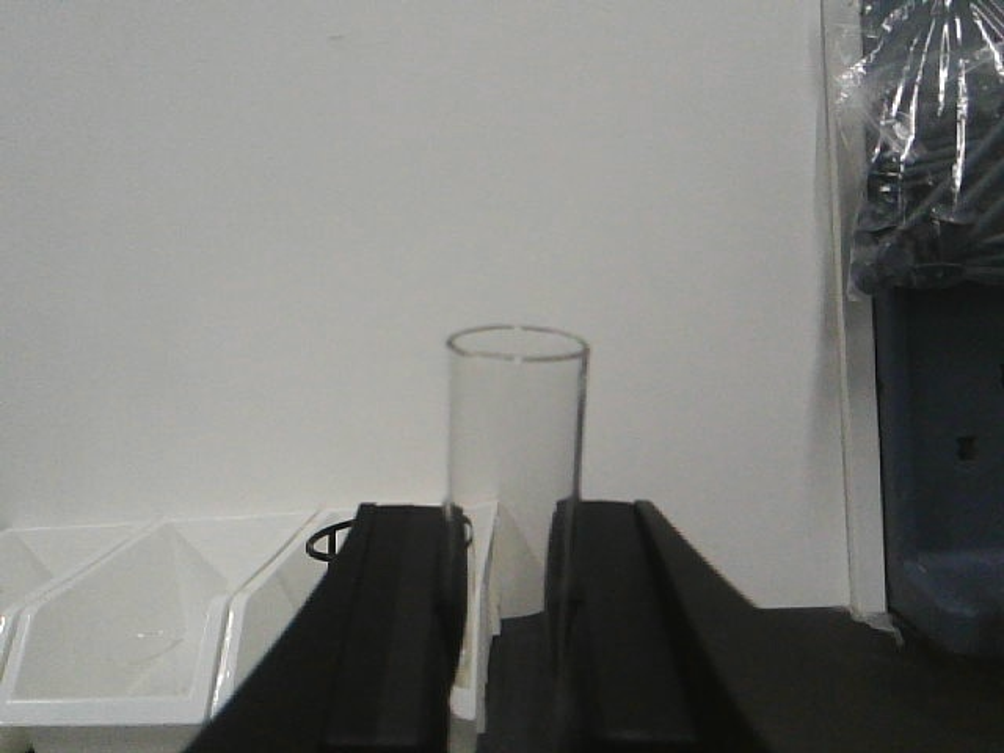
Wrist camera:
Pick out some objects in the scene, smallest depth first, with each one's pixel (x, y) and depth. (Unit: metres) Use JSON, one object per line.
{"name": "white plastic bin", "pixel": [261, 611], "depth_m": 0.564}
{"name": "dark blue plastic container", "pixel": [940, 353], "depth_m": 0.615}
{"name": "white plastic bin", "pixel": [123, 654], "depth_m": 0.639}
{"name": "white plastic bin", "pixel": [33, 560], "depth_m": 0.747}

